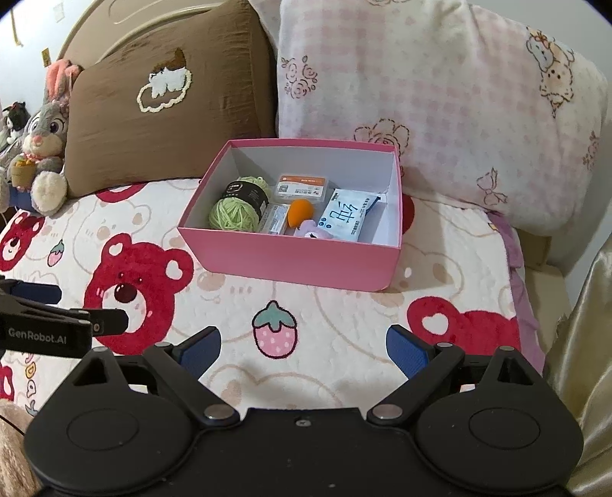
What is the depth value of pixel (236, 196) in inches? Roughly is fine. The z-distance from the camera to pixel (236, 196) is 16 inches.
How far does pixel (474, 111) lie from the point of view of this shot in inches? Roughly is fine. Pixel (474, 111) lies at roughly 13 inches from the camera.
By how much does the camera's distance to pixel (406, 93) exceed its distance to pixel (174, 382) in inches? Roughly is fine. The distance from the camera to pixel (406, 93) exceeds that to pixel (174, 382) by 11 inches.
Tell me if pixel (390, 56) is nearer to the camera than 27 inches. yes
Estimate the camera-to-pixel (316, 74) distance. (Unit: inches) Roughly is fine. The camera sees pixel (316, 74) at a depth of 14 inches.
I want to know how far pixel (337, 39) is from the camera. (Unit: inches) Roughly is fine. The z-distance from the camera to pixel (337, 39) is 12 inches.
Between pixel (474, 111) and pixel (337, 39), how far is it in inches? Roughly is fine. Straight-line distance, pixel (337, 39) to pixel (474, 111): 9 inches.
